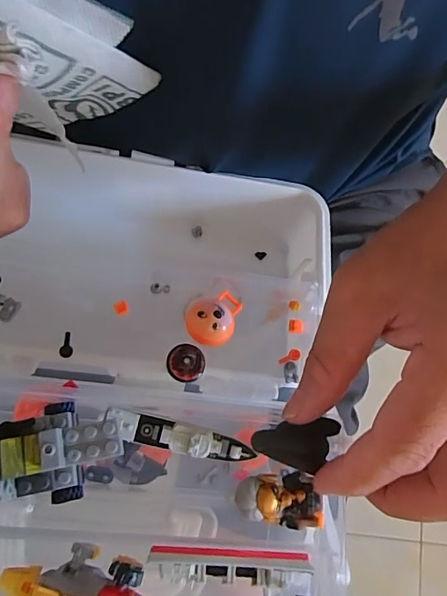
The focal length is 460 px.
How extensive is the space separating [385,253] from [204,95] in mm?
136

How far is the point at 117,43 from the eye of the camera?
23.4 cm

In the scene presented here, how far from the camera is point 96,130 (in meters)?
0.311

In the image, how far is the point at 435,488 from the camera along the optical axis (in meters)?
0.178

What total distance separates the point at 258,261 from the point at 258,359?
0.282ft

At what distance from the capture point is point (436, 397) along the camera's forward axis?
16.0 cm

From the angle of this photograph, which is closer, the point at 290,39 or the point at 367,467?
the point at 367,467

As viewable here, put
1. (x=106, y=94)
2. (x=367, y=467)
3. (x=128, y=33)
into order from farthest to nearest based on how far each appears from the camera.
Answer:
(x=106, y=94) → (x=128, y=33) → (x=367, y=467)

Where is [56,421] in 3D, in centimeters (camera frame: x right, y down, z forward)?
(-7.6, 5.6, 20.7)

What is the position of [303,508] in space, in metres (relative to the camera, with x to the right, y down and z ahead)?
(0.038, 0.100, 0.217)

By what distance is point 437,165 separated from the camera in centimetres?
44.5

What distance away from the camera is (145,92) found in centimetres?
27.1

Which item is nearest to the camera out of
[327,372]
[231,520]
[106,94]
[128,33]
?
[327,372]

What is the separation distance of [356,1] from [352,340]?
144 mm

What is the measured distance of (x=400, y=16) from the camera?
20.1cm

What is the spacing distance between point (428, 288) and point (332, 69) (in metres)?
0.124

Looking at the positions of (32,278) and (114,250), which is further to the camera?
(114,250)

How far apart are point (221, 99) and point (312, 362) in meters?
0.150

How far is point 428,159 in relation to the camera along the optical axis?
0.442m

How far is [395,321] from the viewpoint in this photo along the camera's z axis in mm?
183

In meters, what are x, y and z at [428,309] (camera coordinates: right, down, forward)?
(0.077, 0.004, 0.170)

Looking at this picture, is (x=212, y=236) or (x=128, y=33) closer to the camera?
(x=128, y=33)

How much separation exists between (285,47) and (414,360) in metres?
0.151
